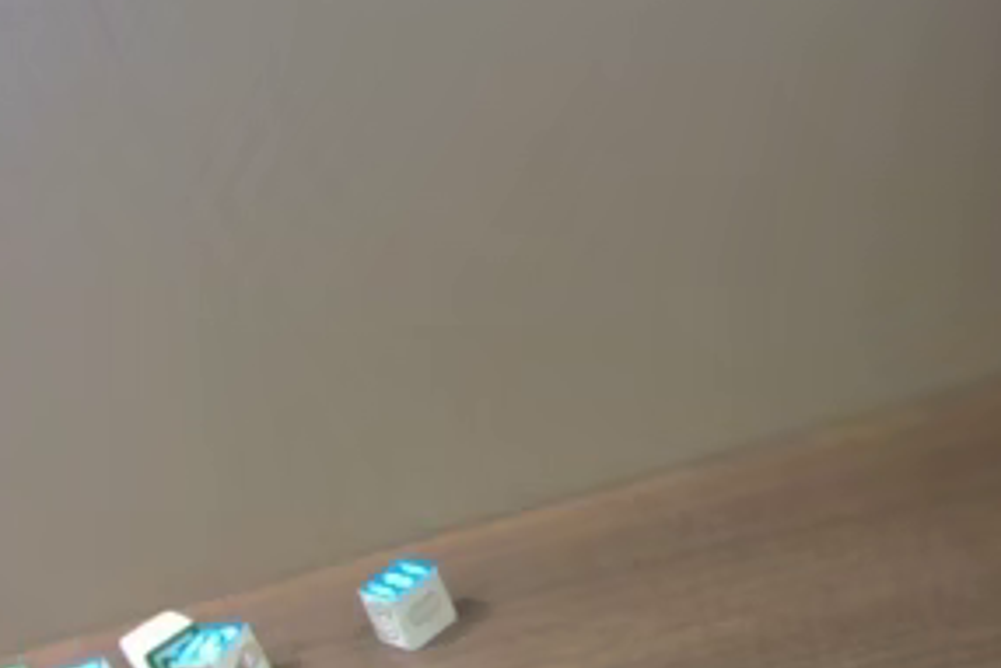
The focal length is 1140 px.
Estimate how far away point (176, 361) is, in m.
0.616
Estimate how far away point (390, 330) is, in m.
0.612
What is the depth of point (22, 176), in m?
0.572
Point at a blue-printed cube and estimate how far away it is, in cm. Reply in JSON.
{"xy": [404, 596], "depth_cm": 53.6}
